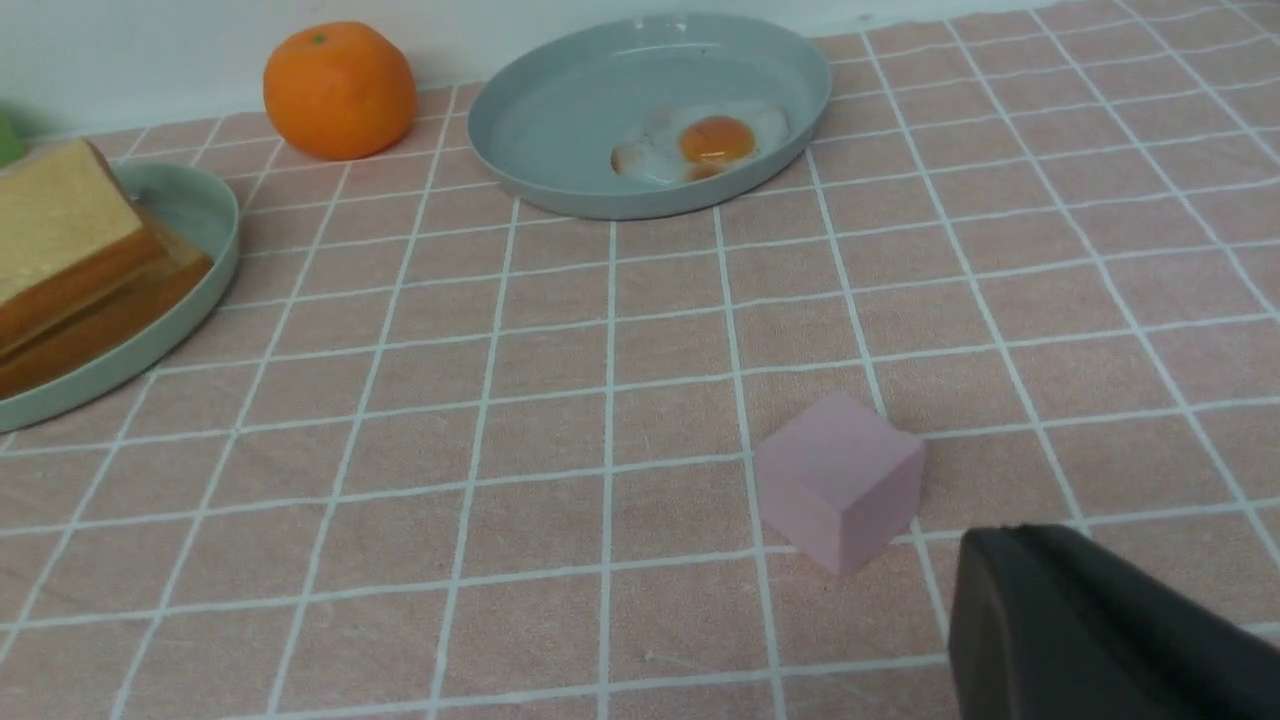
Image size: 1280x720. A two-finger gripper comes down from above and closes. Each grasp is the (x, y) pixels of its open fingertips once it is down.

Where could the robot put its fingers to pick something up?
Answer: [[776, 420], [877, 622]]

